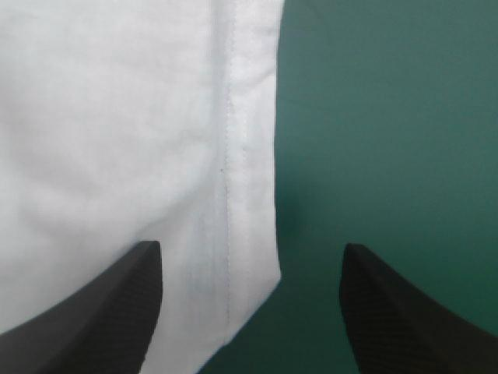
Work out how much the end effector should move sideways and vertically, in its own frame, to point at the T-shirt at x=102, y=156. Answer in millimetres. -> Left by 46 millimetres and up by 35 millimetres.
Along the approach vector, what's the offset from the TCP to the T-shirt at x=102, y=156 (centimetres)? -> 1.0 centimetres.
